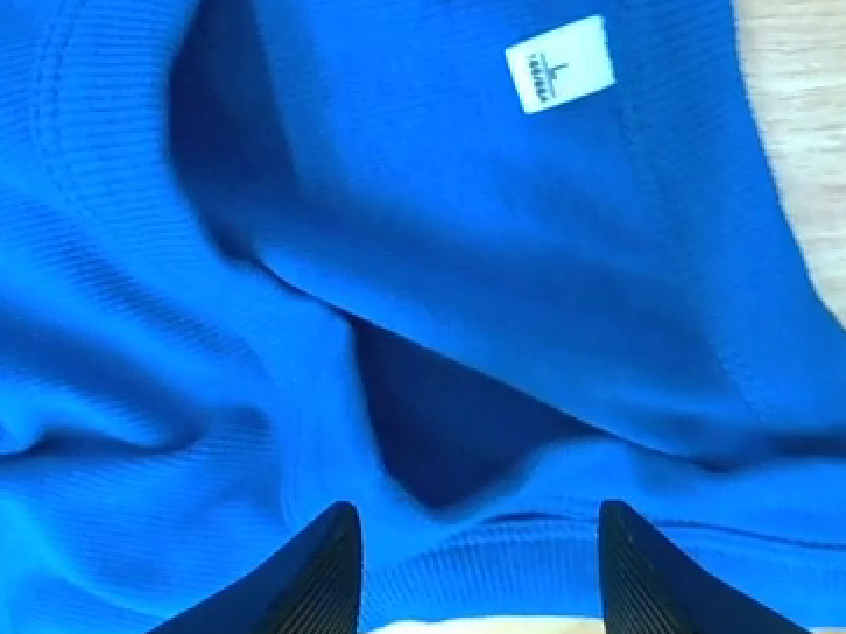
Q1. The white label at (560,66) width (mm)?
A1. 11 millimeters

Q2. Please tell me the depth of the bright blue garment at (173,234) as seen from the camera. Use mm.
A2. 161 millimeters

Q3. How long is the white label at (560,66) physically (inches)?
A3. 0.6 inches

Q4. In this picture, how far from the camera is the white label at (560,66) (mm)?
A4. 154 millimeters

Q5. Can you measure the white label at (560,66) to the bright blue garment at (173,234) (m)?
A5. 0.074 meters

